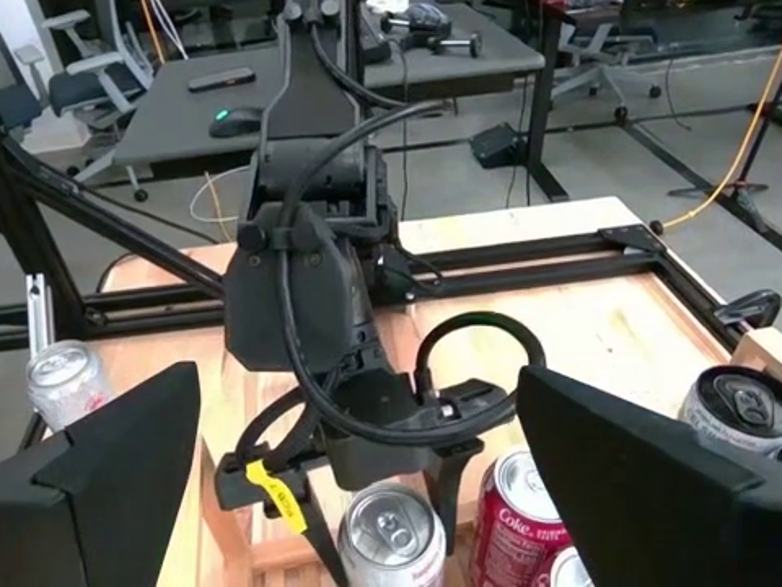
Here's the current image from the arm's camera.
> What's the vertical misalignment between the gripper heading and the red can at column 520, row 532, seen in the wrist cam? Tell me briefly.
18.6 cm down.
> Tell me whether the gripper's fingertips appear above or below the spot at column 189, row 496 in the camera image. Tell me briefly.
In the camera image, the gripper's fingertips are above the spot at column 189, row 496.
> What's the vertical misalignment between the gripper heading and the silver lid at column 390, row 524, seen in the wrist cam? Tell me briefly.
18.7 cm down.
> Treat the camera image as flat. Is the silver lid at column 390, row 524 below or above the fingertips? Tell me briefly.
In the camera image, the silver lid at column 390, row 524 is below the fingertips.
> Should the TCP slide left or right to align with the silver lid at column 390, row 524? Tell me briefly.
Right for the silver lid at column 390, row 524.
